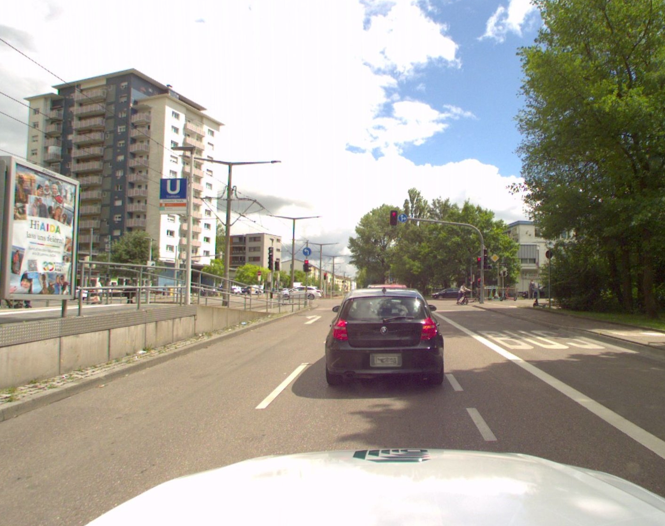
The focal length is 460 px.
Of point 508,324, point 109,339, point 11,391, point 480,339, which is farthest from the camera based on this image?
point 508,324

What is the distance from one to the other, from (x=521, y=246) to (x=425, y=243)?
44.3 feet

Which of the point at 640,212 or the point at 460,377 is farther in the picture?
the point at 640,212

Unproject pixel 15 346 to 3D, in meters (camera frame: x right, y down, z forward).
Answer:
(-4.11, 1.09, 6.50)

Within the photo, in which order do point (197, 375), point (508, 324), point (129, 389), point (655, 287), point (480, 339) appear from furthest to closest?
point (655, 287)
point (508, 324)
point (480, 339)
point (197, 375)
point (129, 389)

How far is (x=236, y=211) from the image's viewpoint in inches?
1081

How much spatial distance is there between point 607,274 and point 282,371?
71.8 ft

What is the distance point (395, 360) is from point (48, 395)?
445 cm

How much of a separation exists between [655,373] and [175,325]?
9.72 metres

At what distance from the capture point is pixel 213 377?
745 cm

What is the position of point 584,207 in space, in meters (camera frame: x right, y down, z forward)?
(8.48, -1.84, 14.42)

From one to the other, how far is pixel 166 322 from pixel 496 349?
24.2 ft

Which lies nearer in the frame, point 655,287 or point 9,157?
point 9,157

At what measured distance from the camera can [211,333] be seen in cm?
1259

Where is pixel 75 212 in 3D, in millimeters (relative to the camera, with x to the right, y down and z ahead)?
(-3981, -763, 7731)

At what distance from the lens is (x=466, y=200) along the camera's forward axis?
7171 cm

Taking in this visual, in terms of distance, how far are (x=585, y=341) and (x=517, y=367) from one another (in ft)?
14.5

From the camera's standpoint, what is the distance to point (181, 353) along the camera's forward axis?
985cm

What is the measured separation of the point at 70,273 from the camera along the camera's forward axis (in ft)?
25.3

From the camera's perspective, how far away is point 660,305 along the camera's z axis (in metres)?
18.4

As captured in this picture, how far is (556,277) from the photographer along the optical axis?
72.5 feet

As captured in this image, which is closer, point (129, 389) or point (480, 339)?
point (129, 389)

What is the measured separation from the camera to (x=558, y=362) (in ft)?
25.7
